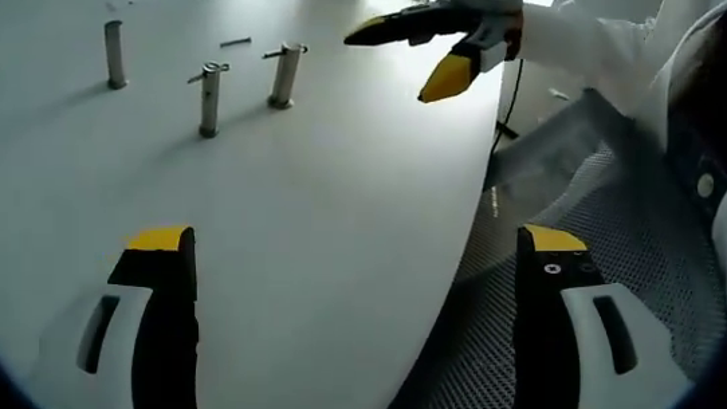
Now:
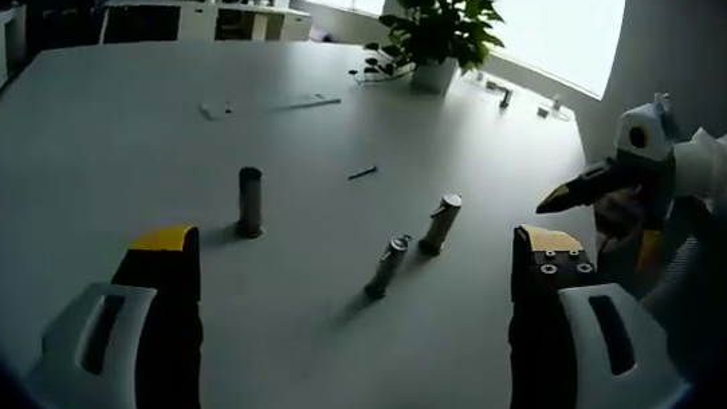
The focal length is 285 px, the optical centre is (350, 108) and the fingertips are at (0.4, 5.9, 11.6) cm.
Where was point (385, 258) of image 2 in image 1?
[201, 84]
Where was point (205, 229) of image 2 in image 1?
[82, 88]
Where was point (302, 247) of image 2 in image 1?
[155, 95]
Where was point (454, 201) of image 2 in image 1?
[293, 47]
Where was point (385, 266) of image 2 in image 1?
[202, 94]
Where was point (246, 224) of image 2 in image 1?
[111, 77]
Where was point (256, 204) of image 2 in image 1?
[117, 53]
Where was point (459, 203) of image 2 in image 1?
[299, 48]
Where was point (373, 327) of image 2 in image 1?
[195, 162]
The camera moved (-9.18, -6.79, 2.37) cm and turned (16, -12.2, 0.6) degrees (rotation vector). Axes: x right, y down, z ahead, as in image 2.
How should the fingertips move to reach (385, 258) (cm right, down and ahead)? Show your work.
Match in image 1: (201, 84)
Lens distortion: too large to triangulate
Depth by eye ≈ 17.9 cm
Right of the camera ≈ 2.5 cm
Down from the camera ≈ 10.5 cm
From the fingertips = (right, down, depth) − fingertips = (2.5, 10.5, 17.9) − (0.4, 5.9, 11.6) = (2.1, 4.6, 6.3) cm
Would closing now pinch that exact spot? no
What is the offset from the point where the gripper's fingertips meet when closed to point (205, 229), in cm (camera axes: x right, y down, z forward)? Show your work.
Match in image 1: (82, 88)
Lens distortion: too large to triangulate
Depth by eye ≈ 21.5 cm
Right of the camera ≈ -13.0 cm
Down from the camera ≈ 10.9 cm
From the fingertips = (right, down, depth) − fingertips = (-13.0, 10.9, 21.5) − (0.4, 5.9, 11.6) = (-13.4, 5.0, 9.9) cm
Would closing now pinch that exact spot? no
